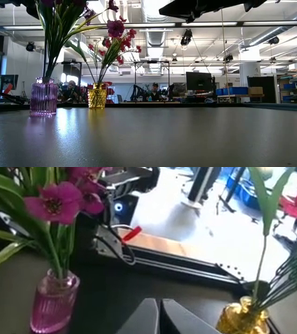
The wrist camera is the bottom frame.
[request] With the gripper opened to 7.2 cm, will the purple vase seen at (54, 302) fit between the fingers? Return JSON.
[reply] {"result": true}
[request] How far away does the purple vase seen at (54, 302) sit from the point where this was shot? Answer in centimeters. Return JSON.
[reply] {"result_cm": 39.1}
